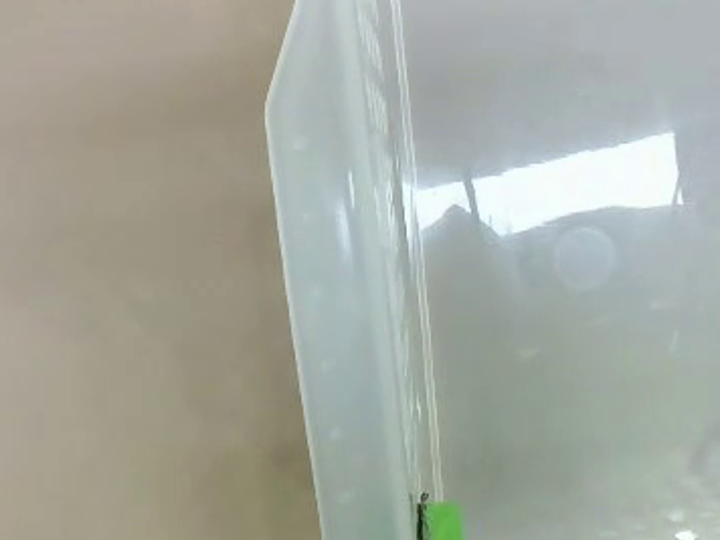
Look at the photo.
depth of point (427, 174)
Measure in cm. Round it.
17 cm
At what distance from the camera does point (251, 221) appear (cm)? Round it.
18 cm
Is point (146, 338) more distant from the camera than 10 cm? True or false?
True
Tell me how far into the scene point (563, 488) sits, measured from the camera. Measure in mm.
184 mm
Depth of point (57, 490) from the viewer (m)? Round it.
0.19 m
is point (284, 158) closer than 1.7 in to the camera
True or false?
False
